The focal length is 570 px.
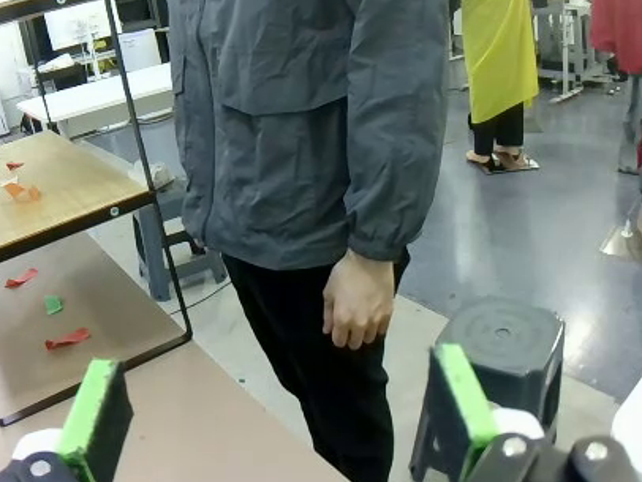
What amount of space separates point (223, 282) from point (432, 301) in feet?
3.007

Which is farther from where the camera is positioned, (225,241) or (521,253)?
(521,253)

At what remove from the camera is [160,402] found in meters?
0.469

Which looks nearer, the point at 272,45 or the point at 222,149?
the point at 272,45

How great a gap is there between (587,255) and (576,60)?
2846 millimetres

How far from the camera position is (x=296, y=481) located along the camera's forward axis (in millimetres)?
382

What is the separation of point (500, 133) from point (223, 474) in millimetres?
3009

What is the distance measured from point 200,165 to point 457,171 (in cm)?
256.1

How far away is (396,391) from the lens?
1615 mm

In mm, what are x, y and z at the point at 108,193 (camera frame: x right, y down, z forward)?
(-186, -40, 474)

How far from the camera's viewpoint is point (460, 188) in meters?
2.921

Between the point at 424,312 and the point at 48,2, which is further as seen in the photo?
the point at 424,312

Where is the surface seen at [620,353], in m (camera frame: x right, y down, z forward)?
(0.953, 0.363, 1.615)

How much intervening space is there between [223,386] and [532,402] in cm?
82.5

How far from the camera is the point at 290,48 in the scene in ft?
1.946

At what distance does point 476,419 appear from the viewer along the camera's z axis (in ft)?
0.364

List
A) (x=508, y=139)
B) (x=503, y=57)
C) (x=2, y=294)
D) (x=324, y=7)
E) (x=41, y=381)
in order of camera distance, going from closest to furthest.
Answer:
(x=41, y=381)
(x=324, y=7)
(x=2, y=294)
(x=503, y=57)
(x=508, y=139)

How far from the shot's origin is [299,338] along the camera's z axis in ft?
2.601

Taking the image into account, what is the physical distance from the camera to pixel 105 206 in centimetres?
45.1

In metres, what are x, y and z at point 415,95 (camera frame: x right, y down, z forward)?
(0.093, -0.138, 0.533)

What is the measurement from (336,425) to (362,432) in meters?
0.046

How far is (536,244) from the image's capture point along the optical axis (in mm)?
2301

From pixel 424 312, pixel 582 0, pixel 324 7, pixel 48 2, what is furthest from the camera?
pixel 582 0
